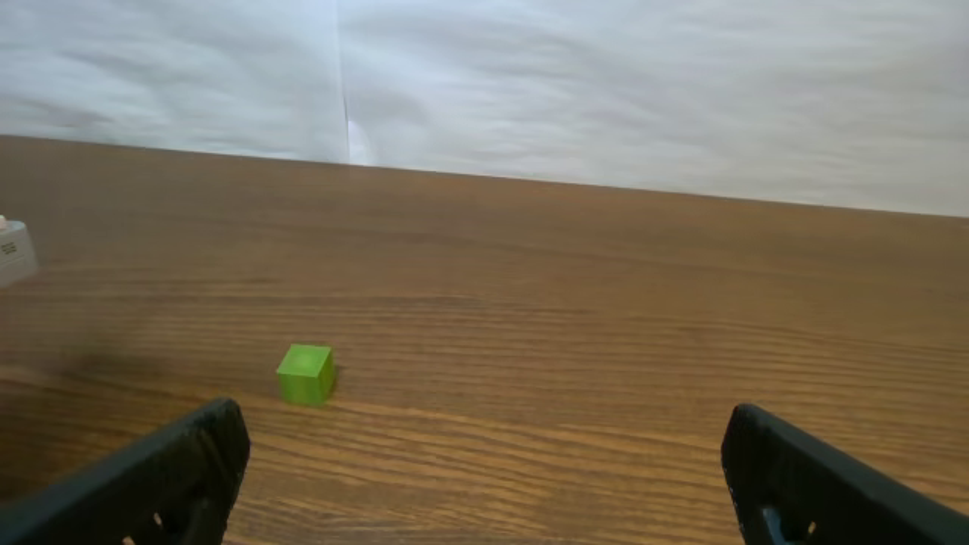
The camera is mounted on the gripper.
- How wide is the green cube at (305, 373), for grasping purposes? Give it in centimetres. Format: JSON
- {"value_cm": 3.5}
